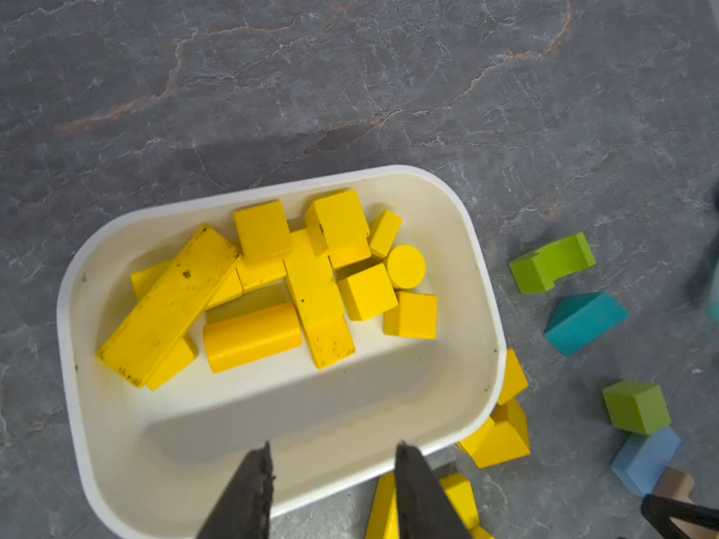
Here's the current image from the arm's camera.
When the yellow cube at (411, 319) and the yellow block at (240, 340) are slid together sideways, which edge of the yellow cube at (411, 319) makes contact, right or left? Left.
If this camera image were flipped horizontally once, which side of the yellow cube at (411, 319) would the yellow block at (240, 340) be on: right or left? Right.
